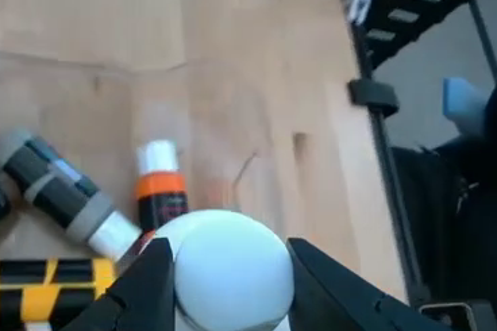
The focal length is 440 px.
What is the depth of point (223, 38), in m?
0.382
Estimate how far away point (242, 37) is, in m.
0.391
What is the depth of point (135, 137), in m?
0.320
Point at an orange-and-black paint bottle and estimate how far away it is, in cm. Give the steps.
Location: (162, 195)
Edges: (136, 191), (184, 184)
Size in pixels = sqrt((184 - 136)^2 + (191 - 184)^2) = 49 px
Actual size ≈ 3.1 cm
Distance from the camera = focal length * actual size / size in pixels = 440 * 3.1 / 49 = 27.8 cm
